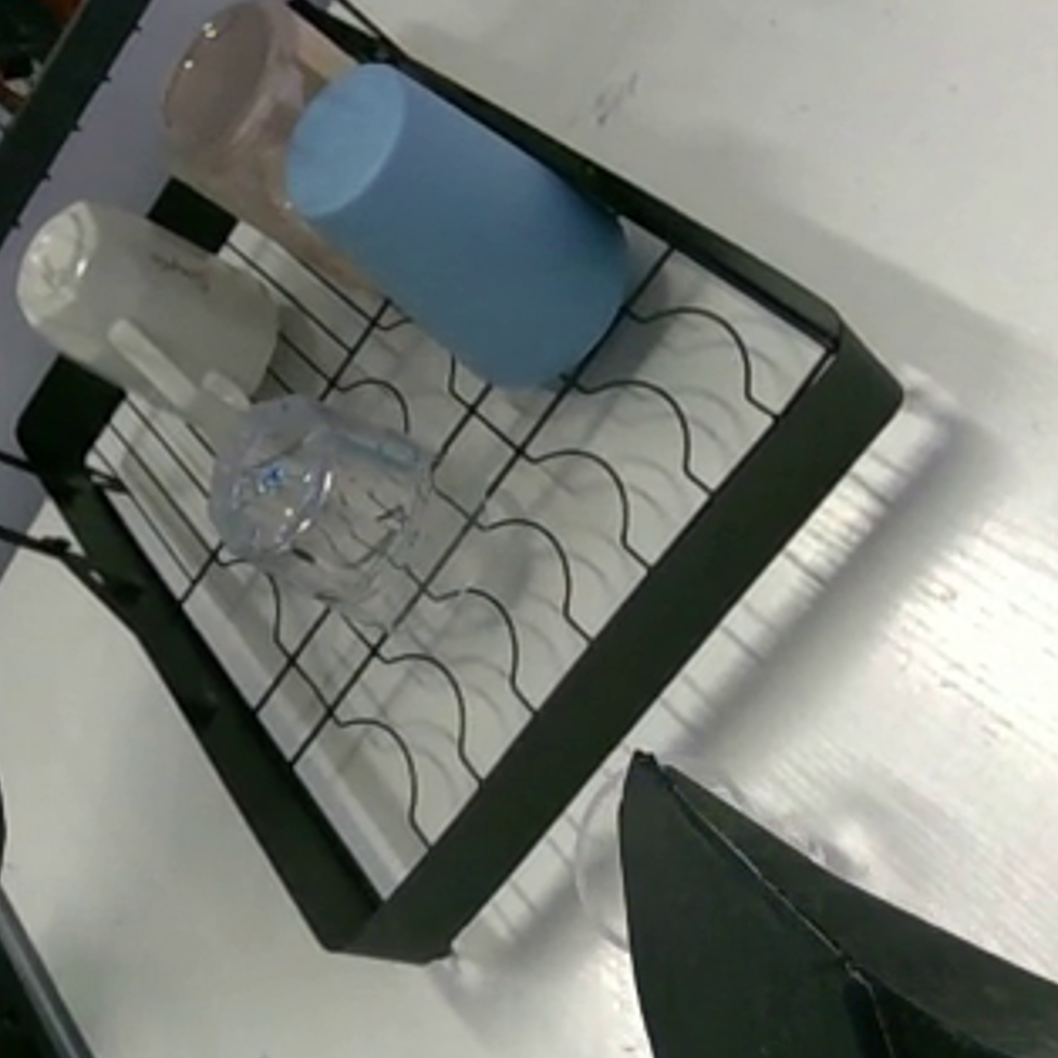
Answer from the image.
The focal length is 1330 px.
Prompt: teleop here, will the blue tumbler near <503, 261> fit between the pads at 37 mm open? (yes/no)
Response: no

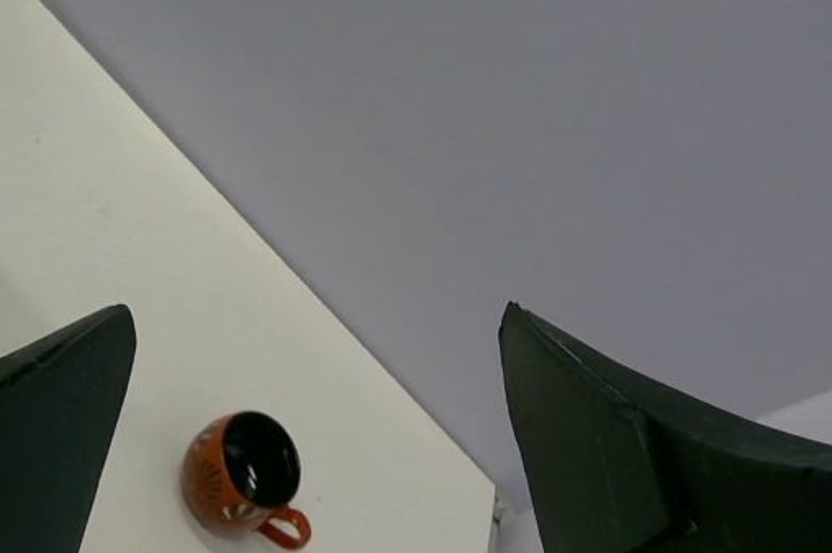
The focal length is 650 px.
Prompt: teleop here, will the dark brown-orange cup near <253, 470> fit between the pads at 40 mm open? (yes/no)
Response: no

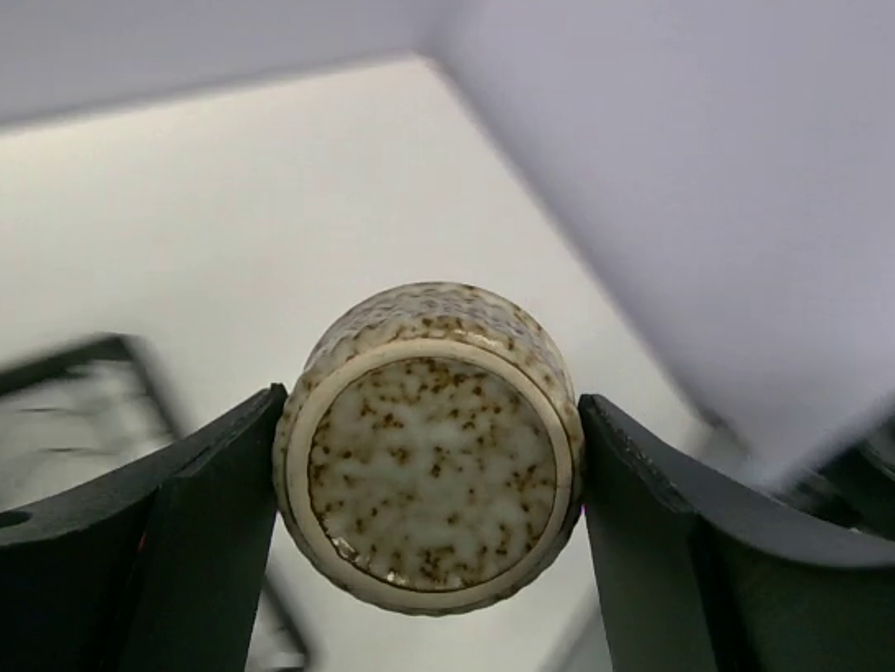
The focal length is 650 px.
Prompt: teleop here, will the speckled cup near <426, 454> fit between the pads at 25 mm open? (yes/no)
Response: no

